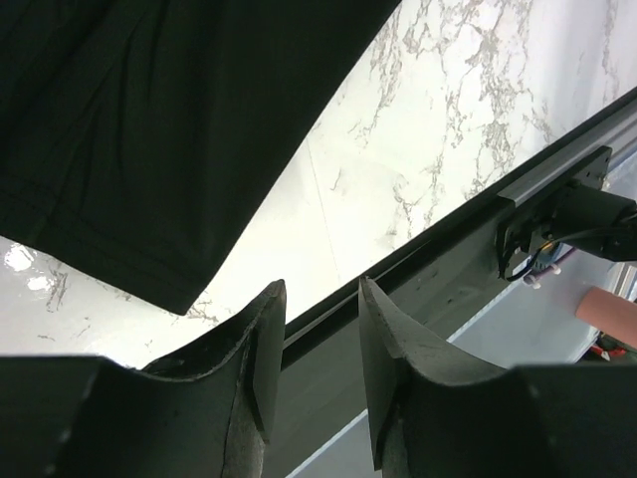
The offset in depth of the spot at [303, 293] relative to the spot at [86, 50] is 119 mm.
The range from the camera to the spot at [576, 278] is 586 mm.
The camera's distance to the spot at [324, 61] comes out to 187 mm.
Between the spot at [281, 15] and the spot at [453, 178], the lens is nearest to the spot at [281, 15].
A string stretched from the spot at [303, 293] to the spot at [324, 61] would measure 137 mm.
The z-distance from the camera to the spot at [4, 137] is 129 mm.
